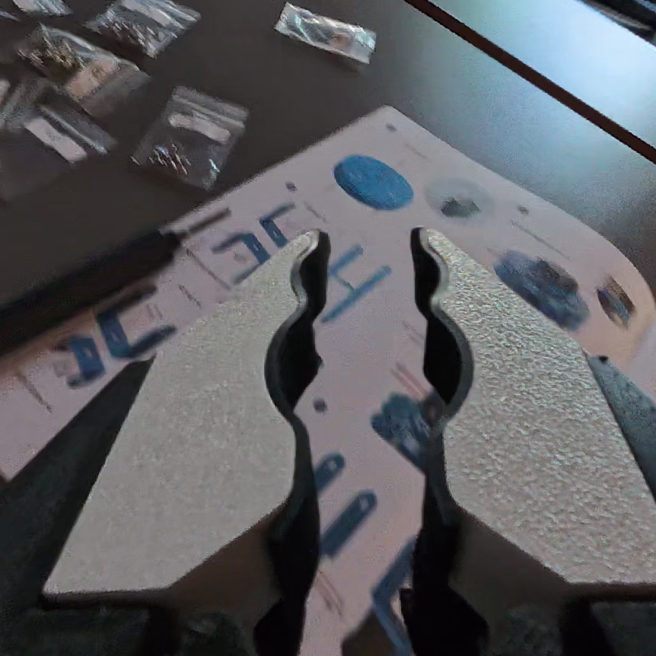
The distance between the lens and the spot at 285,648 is 20 cm.
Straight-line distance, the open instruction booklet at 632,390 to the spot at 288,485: 5 cm.
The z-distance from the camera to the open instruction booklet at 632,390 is 9 cm.
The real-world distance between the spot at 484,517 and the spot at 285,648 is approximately 15 cm.
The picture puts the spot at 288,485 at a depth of 8 cm.
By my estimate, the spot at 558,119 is 42 cm from the camera.
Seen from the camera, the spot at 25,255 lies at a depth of 27 cm.
